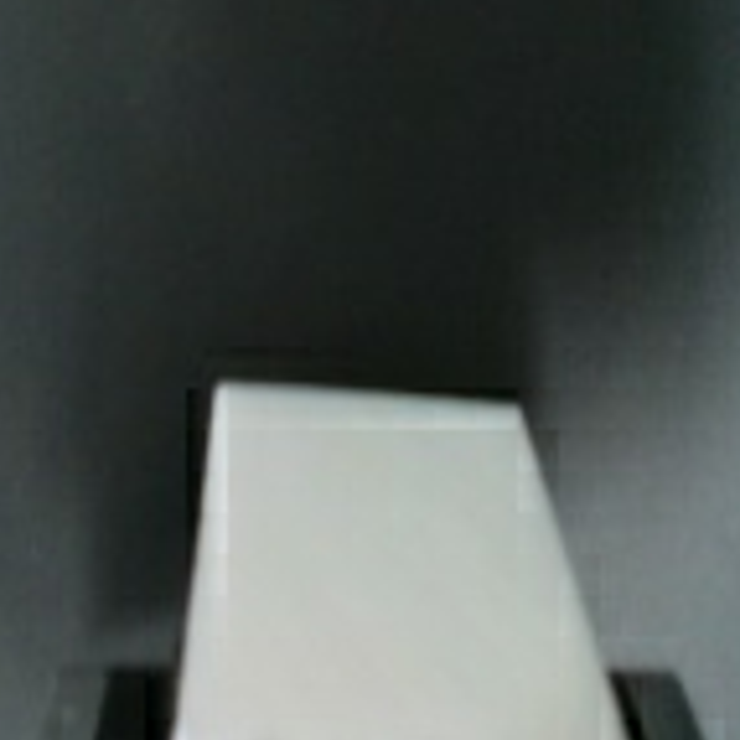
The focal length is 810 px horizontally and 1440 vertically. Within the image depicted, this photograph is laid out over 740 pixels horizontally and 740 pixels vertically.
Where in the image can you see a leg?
(380, 618)

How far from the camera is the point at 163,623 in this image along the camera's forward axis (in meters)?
0.095

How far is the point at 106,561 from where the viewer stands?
9.2 centimetres

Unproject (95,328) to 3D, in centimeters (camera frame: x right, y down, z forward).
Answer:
(-3.0, -0.2, 8.7)

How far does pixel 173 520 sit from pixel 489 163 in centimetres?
4.2

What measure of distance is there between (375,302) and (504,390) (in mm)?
17

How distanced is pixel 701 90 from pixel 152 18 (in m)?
0.060

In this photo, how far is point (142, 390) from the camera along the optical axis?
89mm

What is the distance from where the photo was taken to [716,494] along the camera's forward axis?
0.103 m

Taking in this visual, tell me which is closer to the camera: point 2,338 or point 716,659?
point 2,338

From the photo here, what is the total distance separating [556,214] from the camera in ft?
0.304

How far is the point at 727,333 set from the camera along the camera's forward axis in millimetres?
99

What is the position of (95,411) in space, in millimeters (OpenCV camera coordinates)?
(-30, 3, 88)

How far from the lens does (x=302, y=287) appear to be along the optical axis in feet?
0.294

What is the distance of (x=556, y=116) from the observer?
9.1 centimetres
